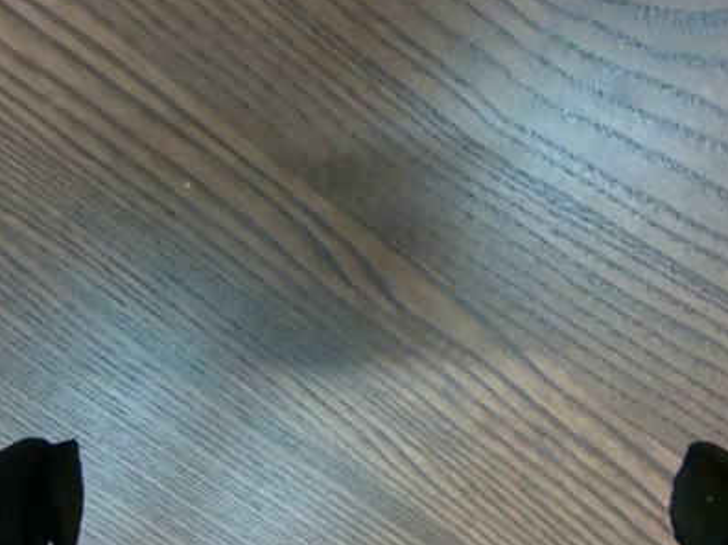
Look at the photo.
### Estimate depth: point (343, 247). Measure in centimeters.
18.8 centimeters

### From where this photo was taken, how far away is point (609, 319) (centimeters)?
19.4 centimeters

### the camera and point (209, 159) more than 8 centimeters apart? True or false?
true

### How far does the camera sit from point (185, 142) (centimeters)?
17.9 centimeters

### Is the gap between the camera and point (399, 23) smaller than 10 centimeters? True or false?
false

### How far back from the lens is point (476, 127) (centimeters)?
17.7 centimeters

